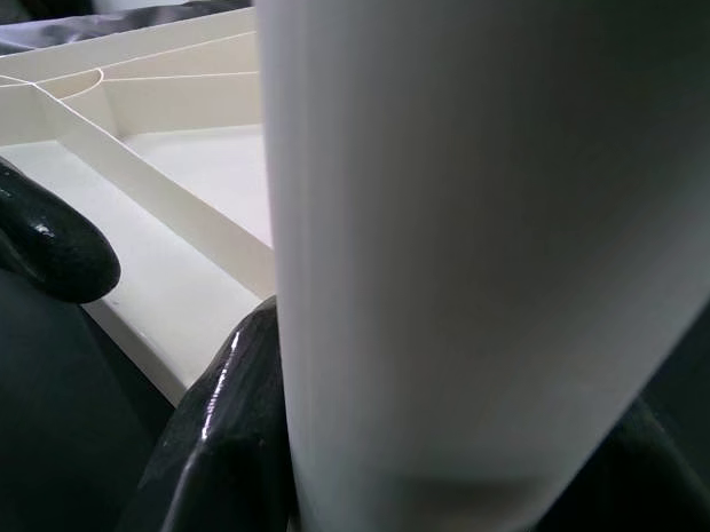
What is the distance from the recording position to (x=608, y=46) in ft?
0.123

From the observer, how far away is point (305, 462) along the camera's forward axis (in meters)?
0.061

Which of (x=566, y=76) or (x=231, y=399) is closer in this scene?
(x=566, y=76)

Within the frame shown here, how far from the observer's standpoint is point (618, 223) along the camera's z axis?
0.146 ft

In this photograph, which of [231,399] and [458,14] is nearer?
[458,14]

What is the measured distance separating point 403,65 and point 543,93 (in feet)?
0.041

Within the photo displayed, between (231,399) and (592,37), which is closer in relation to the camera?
(592,37)

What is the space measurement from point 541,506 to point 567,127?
50mm

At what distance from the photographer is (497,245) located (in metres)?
0.047

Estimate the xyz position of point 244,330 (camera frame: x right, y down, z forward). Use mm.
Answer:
(-17, 10, 70)

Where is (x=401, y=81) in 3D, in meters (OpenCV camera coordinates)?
(0.004, -0.017, 0.043)

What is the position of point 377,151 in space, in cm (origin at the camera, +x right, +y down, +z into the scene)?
(0.2, -1.1, 4.6)

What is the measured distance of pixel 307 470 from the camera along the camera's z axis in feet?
0.200

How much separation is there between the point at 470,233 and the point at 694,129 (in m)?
0.021

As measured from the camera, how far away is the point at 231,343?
0.227ft

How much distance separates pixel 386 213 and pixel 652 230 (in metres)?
0.026

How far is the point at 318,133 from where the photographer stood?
0.163ft

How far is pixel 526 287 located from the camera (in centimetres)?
4.9

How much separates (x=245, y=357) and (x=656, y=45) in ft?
0.188

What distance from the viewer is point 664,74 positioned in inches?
1.50
